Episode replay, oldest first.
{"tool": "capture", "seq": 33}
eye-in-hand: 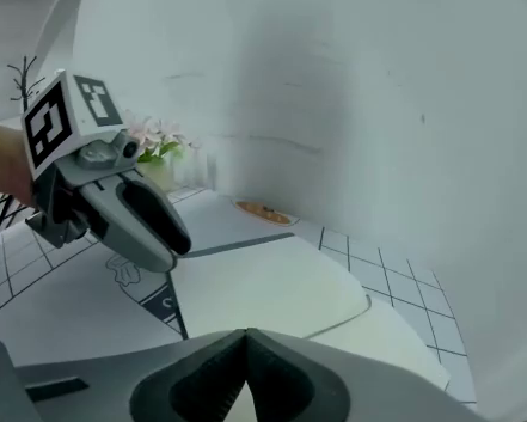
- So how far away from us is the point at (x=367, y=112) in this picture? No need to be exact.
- Somewhere near 297 millimeters.
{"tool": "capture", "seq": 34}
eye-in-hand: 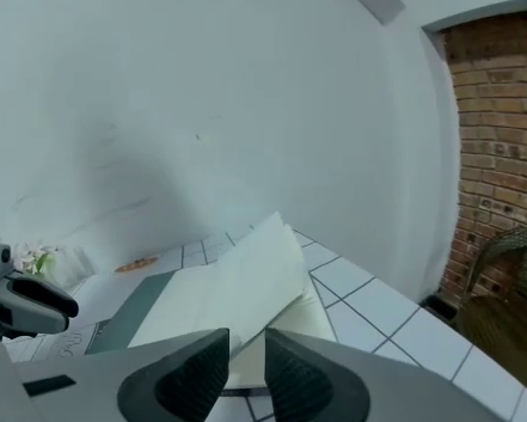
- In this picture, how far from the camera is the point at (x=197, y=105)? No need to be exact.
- The point at (x=197, y=105) sits about 421 millimeters away.
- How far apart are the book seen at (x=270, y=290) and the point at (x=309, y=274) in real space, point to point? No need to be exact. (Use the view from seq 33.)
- ~65 millimeters
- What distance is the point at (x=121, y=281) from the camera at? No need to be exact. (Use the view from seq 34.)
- The camera is 311 millimeters from the point at (x=121, y=281).
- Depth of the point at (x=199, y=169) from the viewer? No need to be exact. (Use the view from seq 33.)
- Looks like 474 millimeters.
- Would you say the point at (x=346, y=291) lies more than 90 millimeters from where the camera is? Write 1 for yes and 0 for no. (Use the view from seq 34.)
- 1
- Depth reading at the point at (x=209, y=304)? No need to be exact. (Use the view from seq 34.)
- It's 211 millimeters away.
